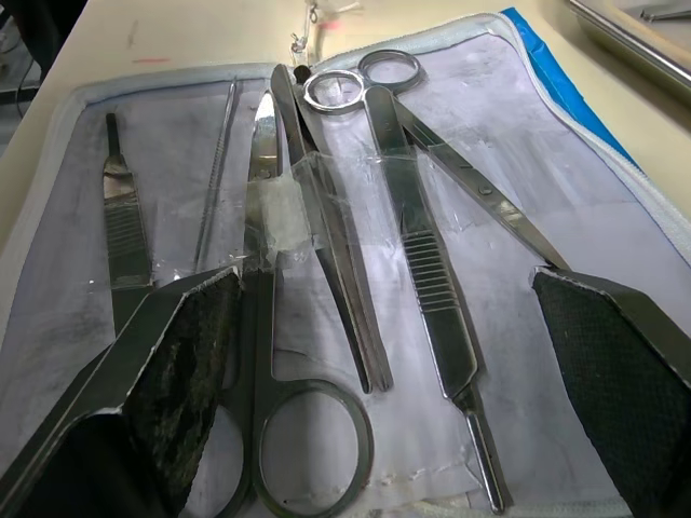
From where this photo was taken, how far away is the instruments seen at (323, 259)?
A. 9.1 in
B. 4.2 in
B
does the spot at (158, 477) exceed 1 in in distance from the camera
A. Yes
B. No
A
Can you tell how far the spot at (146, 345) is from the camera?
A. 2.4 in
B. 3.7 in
A
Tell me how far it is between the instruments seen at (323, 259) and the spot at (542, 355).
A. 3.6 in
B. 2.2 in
B
